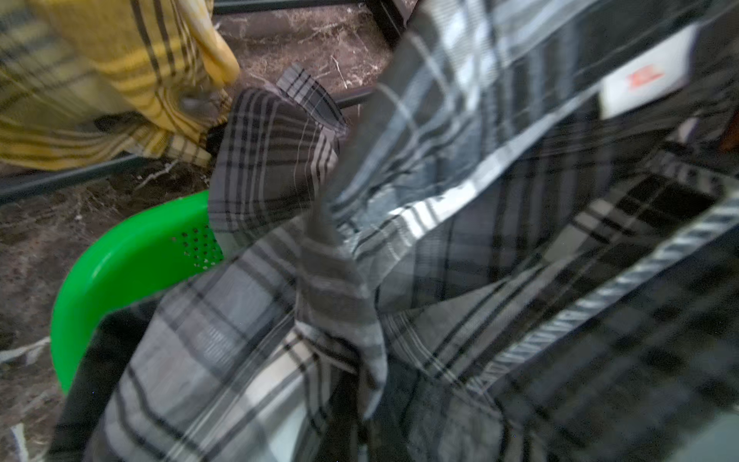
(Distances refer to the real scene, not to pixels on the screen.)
What is the direct line distance between pixel column 309, row 28 and pixel column 54, row 30?
=> 37 cm.
If I'm looking through this camera, how far away is pixel column 74, row 287?
=> 15 cm.
Report the point-to-point distance between pixel column 72, row 321 and pixel column 288, row 71.
=> 27 cm.
Which lies at a shorter distance from the camera: pixel column 288, row 71 or pixel column 64, row 310?
=> Pixel column 64, row 310.
How far is pixel column 120, row 415 from where the picture was taken?
=> 10 cm.
Which has the larger distance to the camera, pixel column 54, row 30 or pixel column 309, row 28?
=> Pixel column 309, row 28.
Report the depth value at pixel column 72, row 321.
=> 14 cm.
What's the as-the-crow-flies distance from pixel column 74, row 287 to pixel column 120, row 415?
=> 9 cm.
